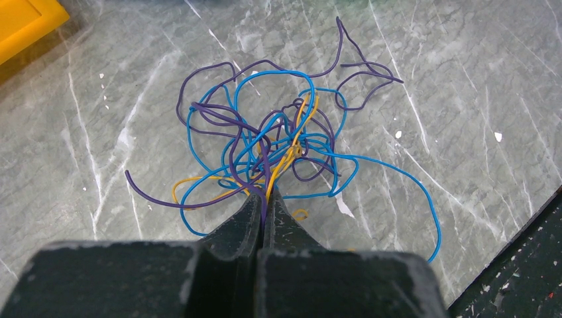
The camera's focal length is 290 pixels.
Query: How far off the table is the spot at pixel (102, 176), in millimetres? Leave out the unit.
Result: 0
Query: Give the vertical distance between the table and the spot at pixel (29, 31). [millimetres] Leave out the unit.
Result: 31
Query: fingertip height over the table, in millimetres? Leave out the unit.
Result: 81
